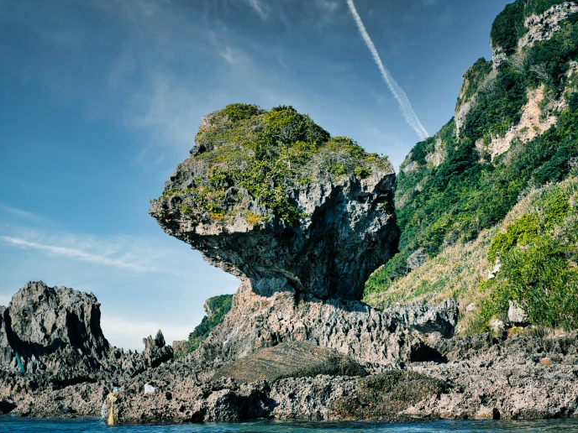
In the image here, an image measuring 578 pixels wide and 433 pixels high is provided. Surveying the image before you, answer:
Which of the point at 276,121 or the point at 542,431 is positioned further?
the point at 276,121

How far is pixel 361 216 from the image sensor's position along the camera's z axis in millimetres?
22250

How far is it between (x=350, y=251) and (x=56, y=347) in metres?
15.4

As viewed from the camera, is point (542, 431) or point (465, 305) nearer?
point (542, 431)

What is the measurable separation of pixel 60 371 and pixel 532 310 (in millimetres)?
26303

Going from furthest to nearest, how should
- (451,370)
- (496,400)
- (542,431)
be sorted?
1. (451,370)
2. (496,400)
3. (542,431)

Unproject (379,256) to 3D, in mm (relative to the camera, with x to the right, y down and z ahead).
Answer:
(4301, 1899, 24676)

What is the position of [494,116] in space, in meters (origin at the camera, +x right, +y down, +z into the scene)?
(31.14, -15.22, 78.66)

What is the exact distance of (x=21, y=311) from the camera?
2615 centimetres

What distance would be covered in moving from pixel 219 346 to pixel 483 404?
13.5m

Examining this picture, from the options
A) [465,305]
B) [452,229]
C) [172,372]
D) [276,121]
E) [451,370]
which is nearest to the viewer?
[451,370]

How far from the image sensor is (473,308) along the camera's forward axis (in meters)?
41.7

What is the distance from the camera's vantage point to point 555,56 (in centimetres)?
6919

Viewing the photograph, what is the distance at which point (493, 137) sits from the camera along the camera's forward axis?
78472 millimetres

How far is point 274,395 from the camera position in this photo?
47.0 ft

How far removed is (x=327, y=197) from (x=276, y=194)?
2.07 meters

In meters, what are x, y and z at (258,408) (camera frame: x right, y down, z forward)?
(-0.83, 5.18, 13.98)

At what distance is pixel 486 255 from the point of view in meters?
51.4

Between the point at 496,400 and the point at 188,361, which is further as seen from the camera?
the point at 188,361

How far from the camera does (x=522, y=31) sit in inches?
3138

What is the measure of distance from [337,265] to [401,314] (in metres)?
15.8

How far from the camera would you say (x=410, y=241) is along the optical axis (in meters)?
77.6

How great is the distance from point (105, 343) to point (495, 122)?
69.0 metres
